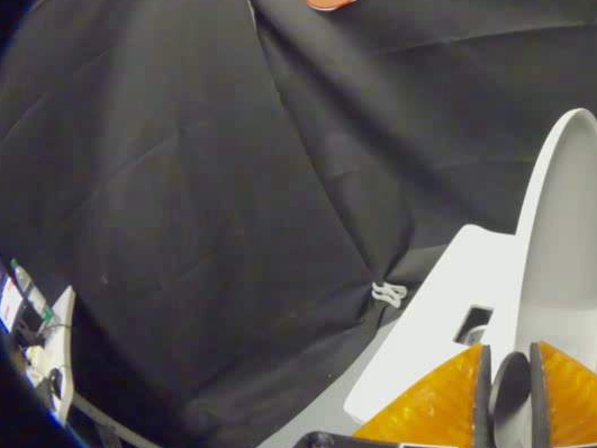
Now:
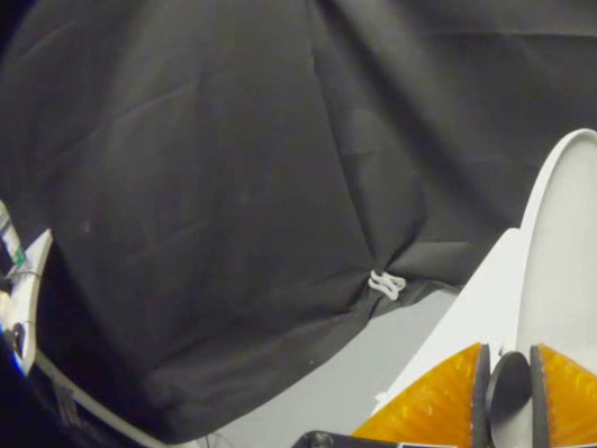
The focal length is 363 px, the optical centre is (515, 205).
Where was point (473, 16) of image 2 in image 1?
[414, 30]
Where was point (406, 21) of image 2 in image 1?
[356, 45]
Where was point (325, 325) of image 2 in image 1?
[338, 339]
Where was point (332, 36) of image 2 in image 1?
[292, 70]
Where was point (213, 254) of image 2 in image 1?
[223, 288]
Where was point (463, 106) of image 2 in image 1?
[424, 116]
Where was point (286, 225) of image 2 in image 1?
[285, 251]
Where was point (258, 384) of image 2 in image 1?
[284, 402]
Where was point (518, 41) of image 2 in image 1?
[460, 47]
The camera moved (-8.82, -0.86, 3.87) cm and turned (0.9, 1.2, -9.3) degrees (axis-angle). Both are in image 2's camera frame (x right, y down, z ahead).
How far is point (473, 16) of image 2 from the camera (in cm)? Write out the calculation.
Match in image 1: (414, 30)
Lens distortion: too large to triangulate
Depth by eye: about 77.4 cm
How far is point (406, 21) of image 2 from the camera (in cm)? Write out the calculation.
Match in image 1: (356, 45)
Lens distortion: too large to triangulate
Depth by eye: about 82.5 cm
